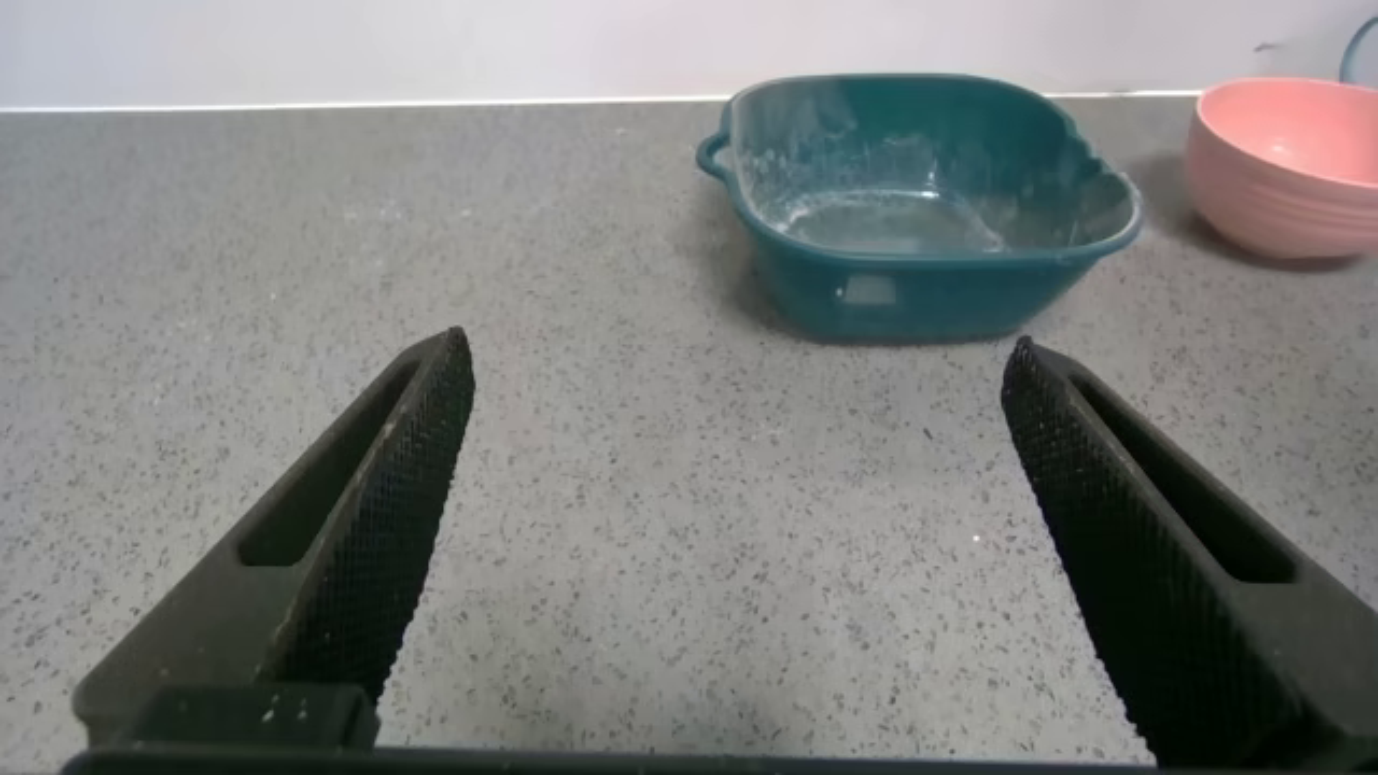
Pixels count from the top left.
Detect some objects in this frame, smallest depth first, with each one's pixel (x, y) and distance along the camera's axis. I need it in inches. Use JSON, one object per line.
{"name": "pink bowl", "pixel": [1280, 166], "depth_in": 15.2}
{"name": "teal plastic basin", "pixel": [898, 207], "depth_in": 18.5}

